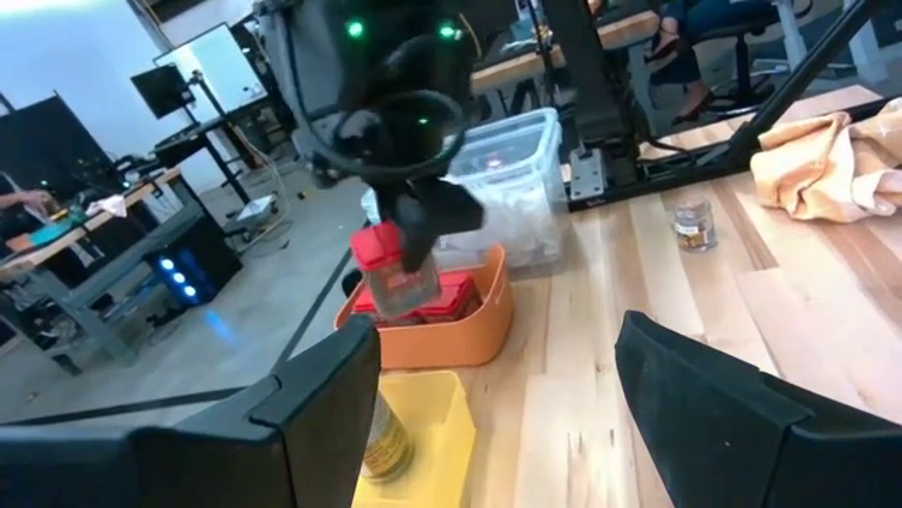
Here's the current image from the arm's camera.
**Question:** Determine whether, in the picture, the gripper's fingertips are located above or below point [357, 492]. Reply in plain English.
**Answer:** In the picture, the gripper's fingertips are above point [357, 492].

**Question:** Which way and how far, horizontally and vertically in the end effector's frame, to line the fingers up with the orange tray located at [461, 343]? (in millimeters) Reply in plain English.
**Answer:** In the end effector's frame, pointing the fingers straight at the orange tray located at [461, 343] calls for a shift of 5 millimeters to the left and 206 millimeters down.

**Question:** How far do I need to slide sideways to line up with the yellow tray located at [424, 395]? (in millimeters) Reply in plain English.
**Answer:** The arm's lateral step to align the jaws with the yellow tray located at [424, 395] is 42 millimeters to the left.

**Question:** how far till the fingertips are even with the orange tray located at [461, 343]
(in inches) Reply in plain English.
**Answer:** Along the gripper's pointing direction, the orange tray located at [461, 343] lies ahead of the fingertips by 13.8 inches.

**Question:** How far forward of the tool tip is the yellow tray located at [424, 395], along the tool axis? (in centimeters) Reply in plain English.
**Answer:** The along-axis distance from the fingertips to the yellow tray located at [424, 395] works out to 29.2 centimeters.

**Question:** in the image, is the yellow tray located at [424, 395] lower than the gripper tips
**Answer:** Yes.

